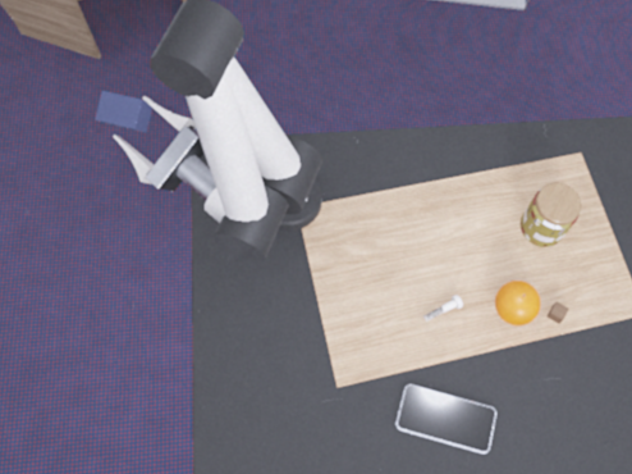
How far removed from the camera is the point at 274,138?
112.2 cm

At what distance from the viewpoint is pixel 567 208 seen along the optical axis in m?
1.206

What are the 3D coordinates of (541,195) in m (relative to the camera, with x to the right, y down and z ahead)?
(0.382, -0.070, 1.215)

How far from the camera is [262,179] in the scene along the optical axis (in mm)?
1194

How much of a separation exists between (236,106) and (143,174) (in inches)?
10.66

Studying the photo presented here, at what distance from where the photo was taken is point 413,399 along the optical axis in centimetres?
119.3

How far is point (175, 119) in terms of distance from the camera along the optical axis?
1219 millimetres

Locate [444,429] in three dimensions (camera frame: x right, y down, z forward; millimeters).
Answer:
(206, 308, 1175)

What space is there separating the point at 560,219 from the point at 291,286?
1.544 feet

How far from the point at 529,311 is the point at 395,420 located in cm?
28.0

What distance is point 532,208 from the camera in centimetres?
122.9

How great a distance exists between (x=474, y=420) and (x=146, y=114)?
0.740 m

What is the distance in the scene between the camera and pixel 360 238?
130.6cm

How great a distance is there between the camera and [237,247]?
1.183m

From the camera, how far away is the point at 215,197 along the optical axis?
118.0cm

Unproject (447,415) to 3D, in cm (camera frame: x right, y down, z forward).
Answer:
(21.2, 28.8, 118.3)
